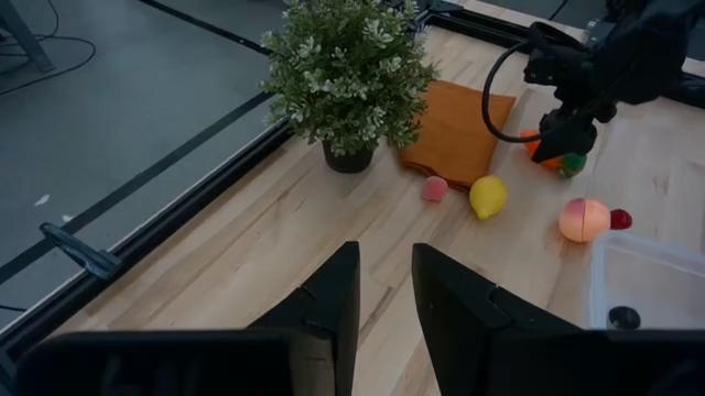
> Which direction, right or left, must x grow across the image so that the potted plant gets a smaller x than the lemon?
Right
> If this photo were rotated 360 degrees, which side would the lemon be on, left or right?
Right
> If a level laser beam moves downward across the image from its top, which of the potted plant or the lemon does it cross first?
The potted plant
